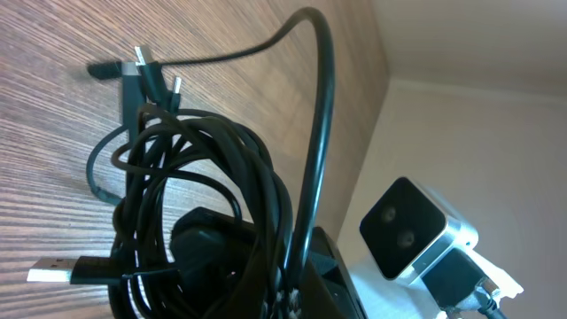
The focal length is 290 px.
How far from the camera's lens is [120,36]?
22.6 cm

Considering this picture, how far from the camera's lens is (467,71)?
74.5 cm

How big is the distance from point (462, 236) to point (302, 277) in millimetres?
85

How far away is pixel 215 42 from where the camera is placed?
305 millimetres

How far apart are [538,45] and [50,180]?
845mm

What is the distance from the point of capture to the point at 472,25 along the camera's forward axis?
60.1 cm

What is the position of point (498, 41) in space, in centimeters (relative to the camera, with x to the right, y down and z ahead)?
(46.7, -26.0, 61.9)

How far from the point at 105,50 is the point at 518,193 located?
876 mm

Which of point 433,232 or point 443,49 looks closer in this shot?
point 433,232

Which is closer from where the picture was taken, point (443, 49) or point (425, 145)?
point (443, 49)

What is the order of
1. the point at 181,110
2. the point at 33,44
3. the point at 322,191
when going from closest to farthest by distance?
the point at 33,44 → the point at 181,110 → the point at 322,191

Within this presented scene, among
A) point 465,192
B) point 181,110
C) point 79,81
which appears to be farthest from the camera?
point 465,192

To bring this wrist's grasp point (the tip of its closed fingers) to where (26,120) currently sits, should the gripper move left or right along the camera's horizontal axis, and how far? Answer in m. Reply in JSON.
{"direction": "left", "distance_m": 0.172}

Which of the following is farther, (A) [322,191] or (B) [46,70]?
(A) [322,191]

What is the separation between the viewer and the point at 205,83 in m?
0.31

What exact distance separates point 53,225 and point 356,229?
2.439 feet

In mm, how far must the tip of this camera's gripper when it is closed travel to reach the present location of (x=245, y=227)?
29

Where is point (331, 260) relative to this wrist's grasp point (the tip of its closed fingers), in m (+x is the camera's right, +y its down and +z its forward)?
(0.025, 0.017, 0.049)

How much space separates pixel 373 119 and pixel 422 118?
140 millimetres

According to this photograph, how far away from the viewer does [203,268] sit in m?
0.11

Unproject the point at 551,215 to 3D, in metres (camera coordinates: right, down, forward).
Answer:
(0.624, 0.130, 0.663)

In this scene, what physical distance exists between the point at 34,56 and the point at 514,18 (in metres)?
0.74

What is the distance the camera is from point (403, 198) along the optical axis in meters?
0.14

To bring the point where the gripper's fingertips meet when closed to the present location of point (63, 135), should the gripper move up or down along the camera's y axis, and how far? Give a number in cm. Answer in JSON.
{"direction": "up", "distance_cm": 5.2}

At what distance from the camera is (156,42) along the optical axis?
25.1 cm

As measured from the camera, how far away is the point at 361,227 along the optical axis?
6.17 inches

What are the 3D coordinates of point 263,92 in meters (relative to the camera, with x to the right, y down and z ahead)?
(-0.028, -0.092, 0.392)
